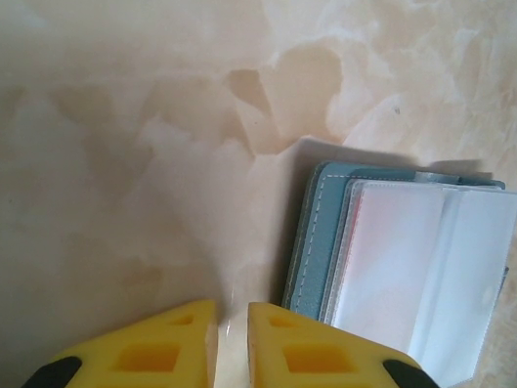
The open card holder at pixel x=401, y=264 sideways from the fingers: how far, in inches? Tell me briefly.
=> 2.2 in to the right or so.
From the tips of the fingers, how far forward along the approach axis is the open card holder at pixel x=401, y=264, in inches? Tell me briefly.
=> 1.3 in or so.
